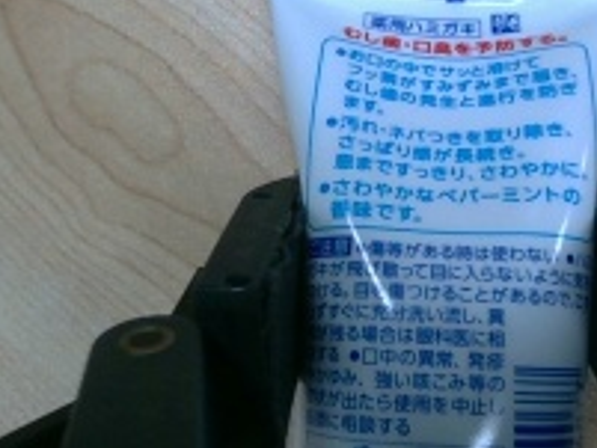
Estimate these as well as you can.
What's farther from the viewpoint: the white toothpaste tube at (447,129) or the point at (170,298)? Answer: the point at (170,298)
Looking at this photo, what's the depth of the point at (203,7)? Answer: approx. 119 mm
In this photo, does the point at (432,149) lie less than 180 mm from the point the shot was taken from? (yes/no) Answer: yes
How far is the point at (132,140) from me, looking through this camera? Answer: approx. 120 mm
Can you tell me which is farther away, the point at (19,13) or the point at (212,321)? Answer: the point at (19,13)
